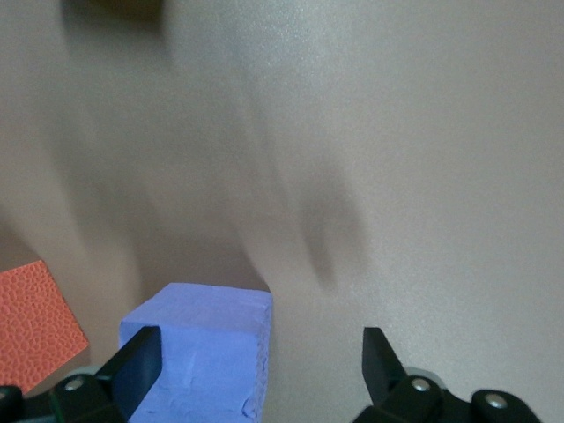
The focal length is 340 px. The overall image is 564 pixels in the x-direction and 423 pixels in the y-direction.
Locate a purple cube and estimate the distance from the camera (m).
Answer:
(198, 352), 0.143 m

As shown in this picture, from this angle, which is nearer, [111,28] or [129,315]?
[129,315]

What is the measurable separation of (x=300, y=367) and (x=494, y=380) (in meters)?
0.11

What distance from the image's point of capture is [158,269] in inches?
7.92

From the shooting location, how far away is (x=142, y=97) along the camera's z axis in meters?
0.19

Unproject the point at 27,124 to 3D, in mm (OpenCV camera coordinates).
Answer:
(-149, -53, 196)

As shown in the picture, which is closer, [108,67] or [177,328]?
[177,328]

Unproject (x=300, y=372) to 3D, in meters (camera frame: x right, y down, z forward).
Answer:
(0.009, 0.094, 0.203)

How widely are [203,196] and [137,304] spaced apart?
0.08 meters

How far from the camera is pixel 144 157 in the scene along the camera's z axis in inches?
7.66

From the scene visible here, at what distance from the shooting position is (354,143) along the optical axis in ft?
0.61

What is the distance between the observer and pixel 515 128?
0.597ft

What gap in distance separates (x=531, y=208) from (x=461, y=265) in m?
0.05

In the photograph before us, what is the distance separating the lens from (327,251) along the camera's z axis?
0.20 meters

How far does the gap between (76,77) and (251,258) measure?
0.14 metres

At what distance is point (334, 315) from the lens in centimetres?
19.8

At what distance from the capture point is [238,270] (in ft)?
0.65

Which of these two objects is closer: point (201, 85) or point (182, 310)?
point (182, 310)
